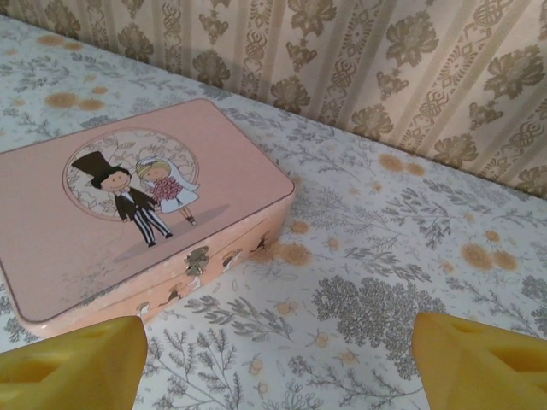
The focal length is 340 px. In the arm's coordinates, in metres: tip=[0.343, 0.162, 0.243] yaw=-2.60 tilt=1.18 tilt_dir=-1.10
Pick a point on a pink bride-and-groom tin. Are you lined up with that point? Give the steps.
Pink bride-and-groom tin: at (127, 205)
Spot straight below the gripper: below the image
Error right in the image ≈ -0.105 m
Error up in the image ≈ 0.154 m
Image right, in the arm's axes = (cos(yaw), sin(yaw)) = (cos(-2.60), sin(-2.60)) = (-0.857, -0.516)
Image up, in the arm's axes = (-sin(yaw), cos(yaw)) = (0.516, -0.857)
Move = error right · image right + error up · image up = -0.105 · (-0.857, -0.516) + 0.154 · (0.516, -0.857) = (0.169, -0.078) m
Target = tip + move = (0.343, 0.162) + (0.169, -0.078) = (0.512, 0.084) m
Distance to move = √(0.169² + (-0.078)²) = 0.186 m
Lined up (within 0.02 m)? 0.186 ≥ 0.02, so no
